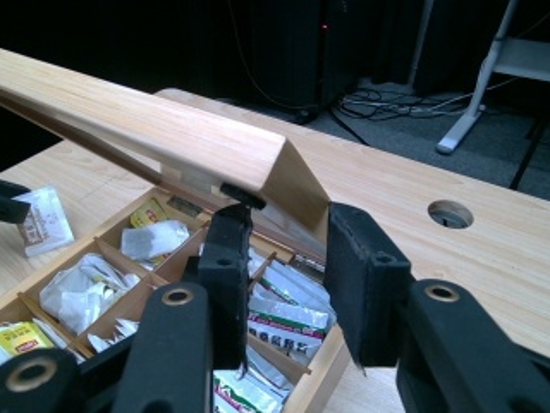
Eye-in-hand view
deeper of the surface at (105,215) and the surface at (391,265) - the surface at (105,215)
deeper of the surface at (232,303) and the surface at (167,195) - the surface at (167,195)
deeper of the surface at (97,209) and the surface at (461,35) - the surface at (461,35)
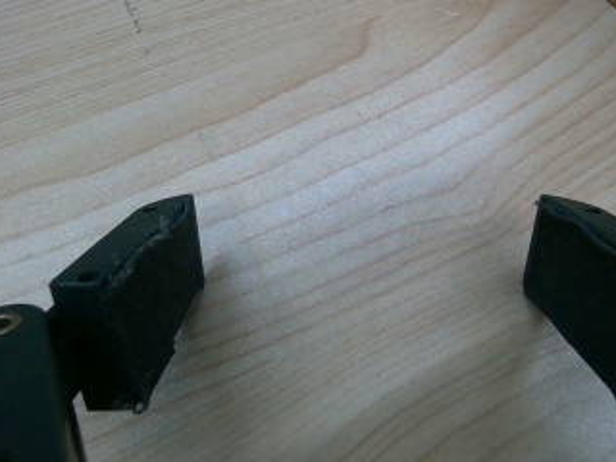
deeper of the surface at (274,360) and the surface at (405,153) - the surface at (405,153)
deeper of the surface at (149,212) and the surface at (308,231) - the surface at (308,231)
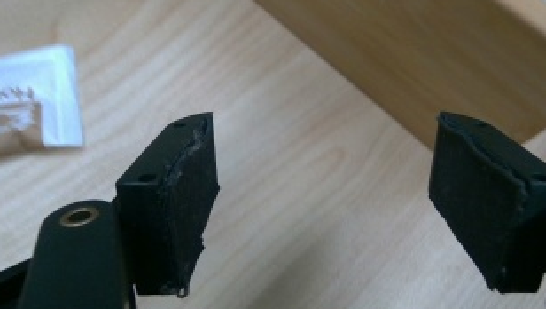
deeper of the surface at (250,112) and the surface at (137,260) - the surface at (250,112)
deeper of the surface at (293,135) and the surface at (486,187) - the surface at (293,135)
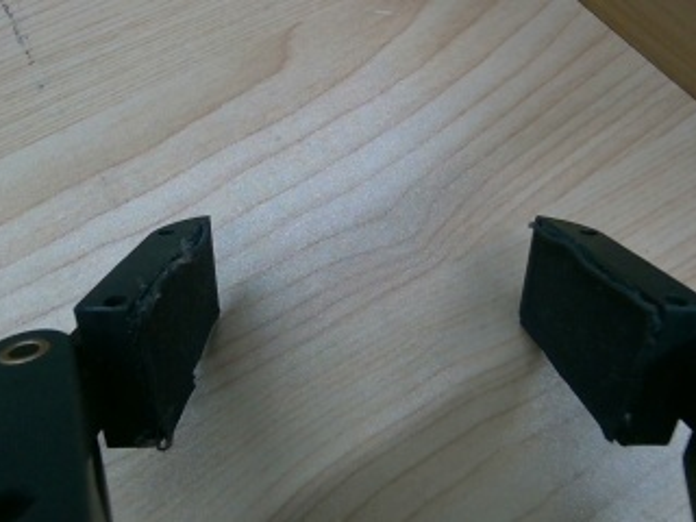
deeper of the surface at (275,488) and the surface at (168,75) - the surface at (168,75)
deeper of the surface at (640,292) and the surface at (605,451) - the surface at (605,451)
